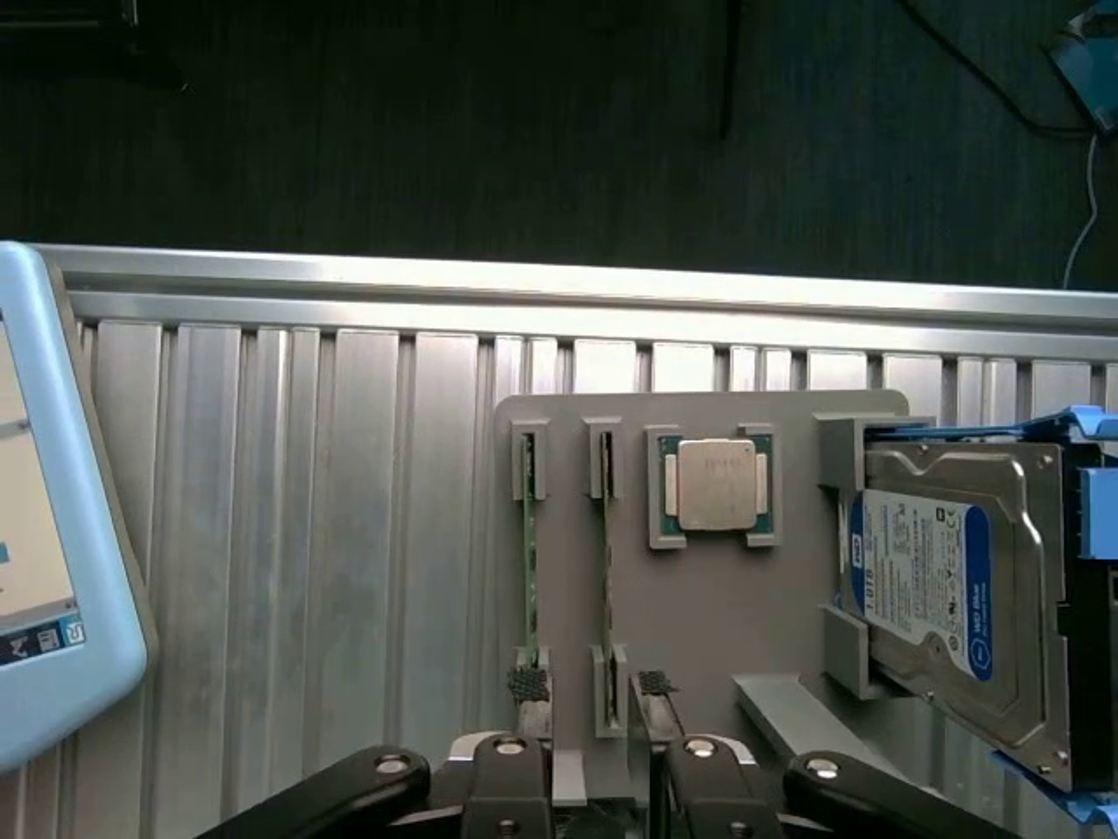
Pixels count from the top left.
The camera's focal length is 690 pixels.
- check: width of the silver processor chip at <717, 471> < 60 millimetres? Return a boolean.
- true
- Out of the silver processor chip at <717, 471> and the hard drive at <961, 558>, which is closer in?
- the hard drive
